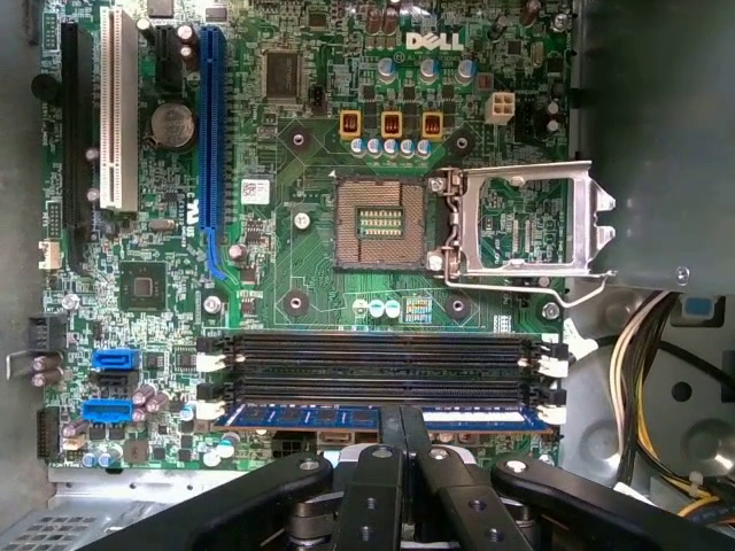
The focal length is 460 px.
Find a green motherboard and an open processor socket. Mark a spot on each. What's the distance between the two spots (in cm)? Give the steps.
Green motherboard: pixel (287, 253), depth ≈ 21.0 cm
Open processor socket: pixel (380, 224), depth ≈ 20.9 cm
Difference in the image plane ≈ 4.5 cm
Depth difference = 21.0 − 20.9 = 0.1 cm
Straight-line distance = √(difference in the image plane² + depth difference²) = √(4.5² + 0.1²) = 4.5 cm
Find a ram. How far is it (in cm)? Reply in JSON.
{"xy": [311, 417], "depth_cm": 19.3}
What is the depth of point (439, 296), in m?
0.211
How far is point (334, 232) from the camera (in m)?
0.208
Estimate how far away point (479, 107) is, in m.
0.207
